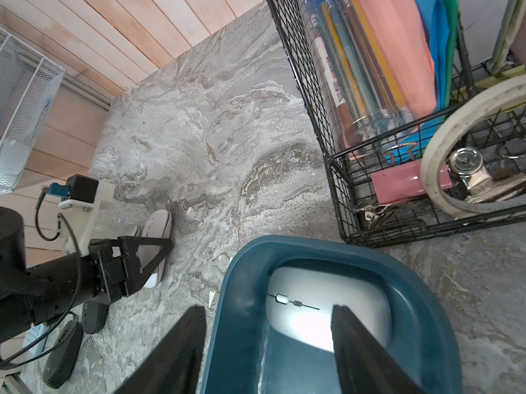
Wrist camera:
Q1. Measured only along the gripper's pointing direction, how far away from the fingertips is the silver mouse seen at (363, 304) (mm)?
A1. 59

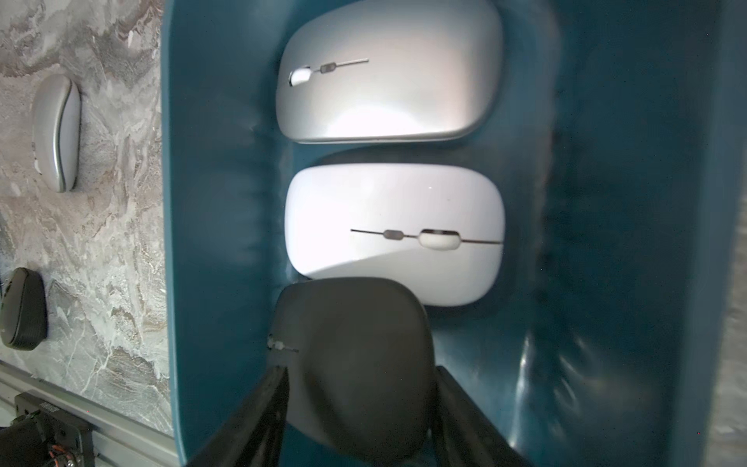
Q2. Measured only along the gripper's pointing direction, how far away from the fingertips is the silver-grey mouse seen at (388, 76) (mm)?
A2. 62

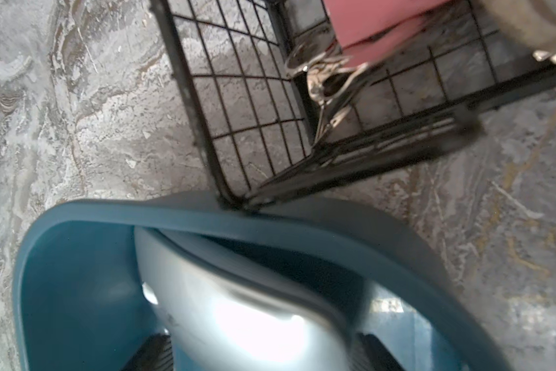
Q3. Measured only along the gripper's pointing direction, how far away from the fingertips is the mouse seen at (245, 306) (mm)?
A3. 7

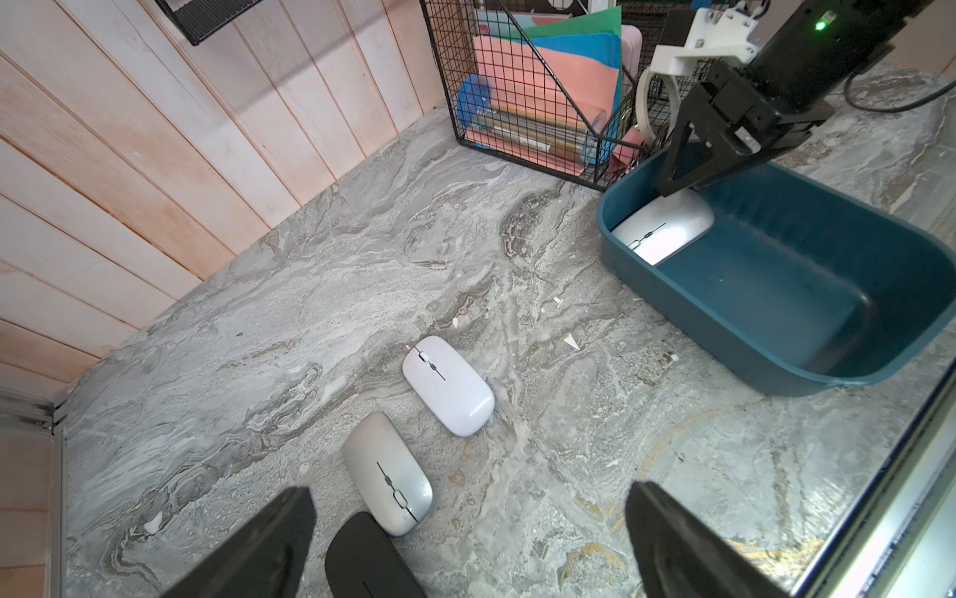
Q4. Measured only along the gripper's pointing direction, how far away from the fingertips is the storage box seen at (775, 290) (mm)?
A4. 229

